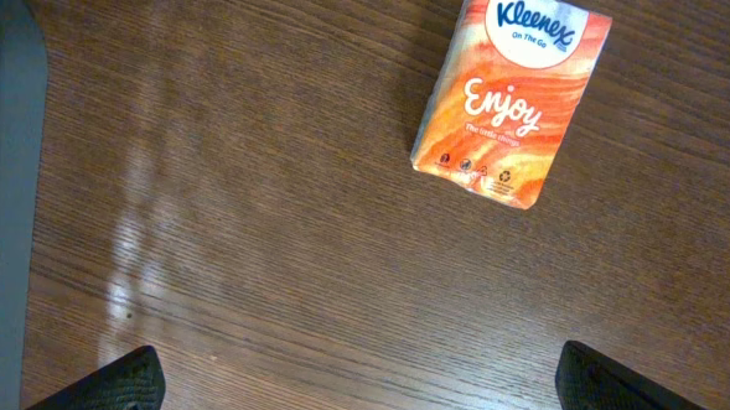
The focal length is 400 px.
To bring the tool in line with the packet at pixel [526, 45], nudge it right.
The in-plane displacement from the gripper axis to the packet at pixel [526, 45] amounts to 5.8 cm to the right and 6.7 cm up.
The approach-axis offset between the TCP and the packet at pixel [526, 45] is 8.4 cm.
